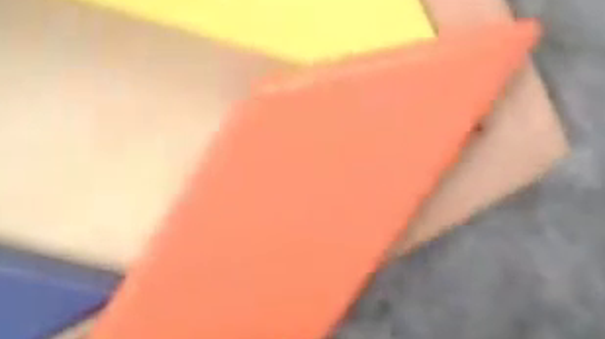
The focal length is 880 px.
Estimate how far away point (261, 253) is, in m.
0.110
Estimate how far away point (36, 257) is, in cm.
12.2
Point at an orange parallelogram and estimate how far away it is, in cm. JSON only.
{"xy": [294, 210], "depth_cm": 10.8}
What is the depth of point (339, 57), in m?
0.111
